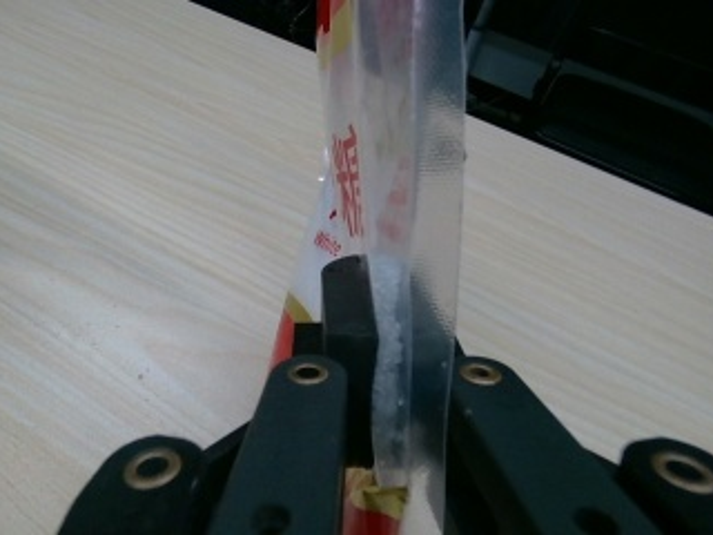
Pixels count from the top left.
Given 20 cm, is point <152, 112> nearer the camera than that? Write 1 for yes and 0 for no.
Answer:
0
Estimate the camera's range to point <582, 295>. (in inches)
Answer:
Close to 12.1 in.
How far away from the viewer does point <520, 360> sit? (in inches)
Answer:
The depth is 10.1 in.
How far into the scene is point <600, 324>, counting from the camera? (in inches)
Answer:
Maybe 11.5 in.
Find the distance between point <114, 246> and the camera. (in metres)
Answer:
About 0.242 m from the camera.
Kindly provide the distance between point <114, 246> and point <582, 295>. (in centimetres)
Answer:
The distance is about 27.3 cm.
